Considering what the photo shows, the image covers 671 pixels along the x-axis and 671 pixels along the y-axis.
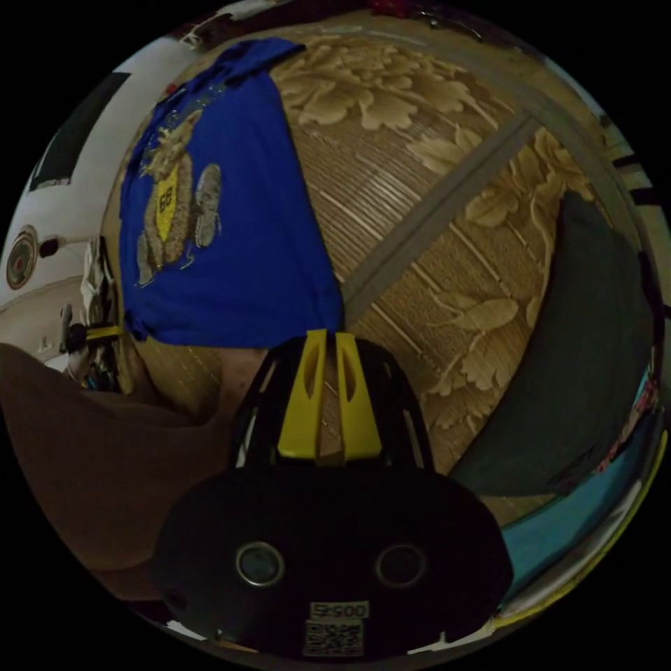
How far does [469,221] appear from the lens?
8.9cm

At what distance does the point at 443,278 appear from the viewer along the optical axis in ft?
0.34

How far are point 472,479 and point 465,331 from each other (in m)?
0.15

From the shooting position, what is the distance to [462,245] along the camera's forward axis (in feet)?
0.31

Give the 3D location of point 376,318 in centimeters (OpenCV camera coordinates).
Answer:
(2.7, -1.5, 12.4)

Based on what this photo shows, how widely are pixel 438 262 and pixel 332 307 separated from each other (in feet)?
0.24

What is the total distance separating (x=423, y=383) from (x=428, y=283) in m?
0.07

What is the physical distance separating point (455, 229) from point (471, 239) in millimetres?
12

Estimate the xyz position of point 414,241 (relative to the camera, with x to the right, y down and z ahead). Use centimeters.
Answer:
(4.8, -5.9, 10.3)

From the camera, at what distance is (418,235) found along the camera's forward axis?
0.333ft

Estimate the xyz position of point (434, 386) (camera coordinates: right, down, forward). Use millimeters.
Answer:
(71, 31, 126)

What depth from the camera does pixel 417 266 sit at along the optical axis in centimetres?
10.7

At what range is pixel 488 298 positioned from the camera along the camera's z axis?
100 millimetres

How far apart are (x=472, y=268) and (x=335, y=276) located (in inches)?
3.48

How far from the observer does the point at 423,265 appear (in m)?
0.11

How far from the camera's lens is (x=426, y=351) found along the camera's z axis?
0.12 meters

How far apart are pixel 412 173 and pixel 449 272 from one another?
6.7cm

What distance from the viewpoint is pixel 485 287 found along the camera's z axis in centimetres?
10.1
